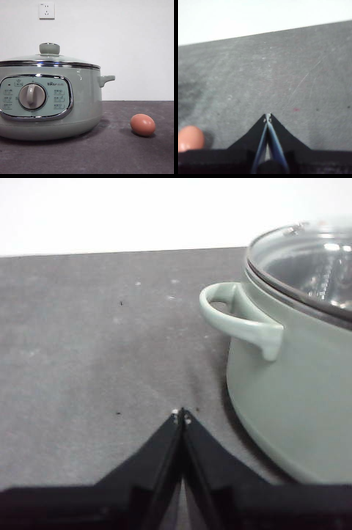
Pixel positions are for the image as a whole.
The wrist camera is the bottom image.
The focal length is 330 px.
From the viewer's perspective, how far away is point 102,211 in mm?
676

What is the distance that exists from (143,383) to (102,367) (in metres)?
0.053

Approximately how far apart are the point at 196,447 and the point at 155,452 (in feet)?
0.041

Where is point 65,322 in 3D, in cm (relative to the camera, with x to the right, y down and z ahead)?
(-14.7, -4.3, 44.7)

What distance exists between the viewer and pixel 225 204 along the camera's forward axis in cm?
71.0

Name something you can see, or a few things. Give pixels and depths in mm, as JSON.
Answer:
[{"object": "lid", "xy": [337, 258], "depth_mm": 320}, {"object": "pot", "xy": [322, 391], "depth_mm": 181}]

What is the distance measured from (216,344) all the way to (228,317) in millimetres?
209

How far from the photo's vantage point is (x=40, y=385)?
335 millimetres

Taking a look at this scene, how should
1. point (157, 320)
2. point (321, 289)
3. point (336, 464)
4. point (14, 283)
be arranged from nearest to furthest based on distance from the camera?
1. point (336, 464)
2. point (321, 289)
3. point (157, 320)
4. point (14, 283)

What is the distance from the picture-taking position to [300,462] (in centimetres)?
20.9

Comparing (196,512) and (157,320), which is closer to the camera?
(196,512)

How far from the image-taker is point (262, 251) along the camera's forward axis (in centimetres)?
27.2

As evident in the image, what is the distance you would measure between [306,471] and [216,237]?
63.3cm

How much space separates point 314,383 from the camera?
0.184m

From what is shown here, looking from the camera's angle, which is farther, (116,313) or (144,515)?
(116,313)

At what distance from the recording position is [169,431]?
0.108m

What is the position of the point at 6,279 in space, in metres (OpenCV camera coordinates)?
(-0.292, -0.128, 0.582)

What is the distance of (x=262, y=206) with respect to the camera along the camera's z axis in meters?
0.723
